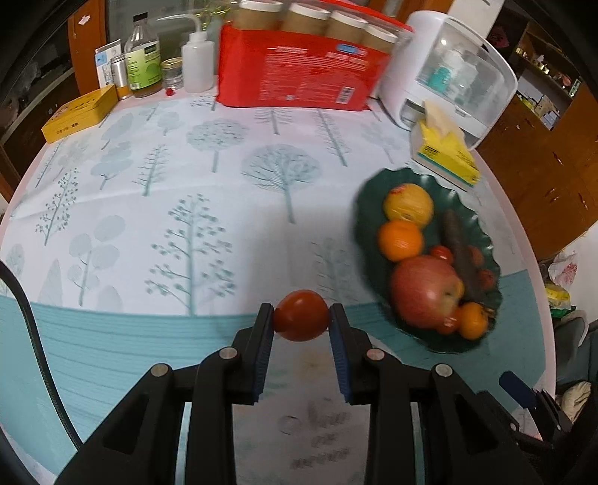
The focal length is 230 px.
The spot at pixel (x=484, y=279) appears at a camera distance of 221 mm.
Of the two, the spot at pixel (x=242, y=347) and the spot at pixel (x=295, y=414), the farther is the spot at pixel (x=295, y=414).
The actual distance between the spot at pixel (x=484, y=279) and the spot at pixel (x=242, y=347) is close to 297 mm.
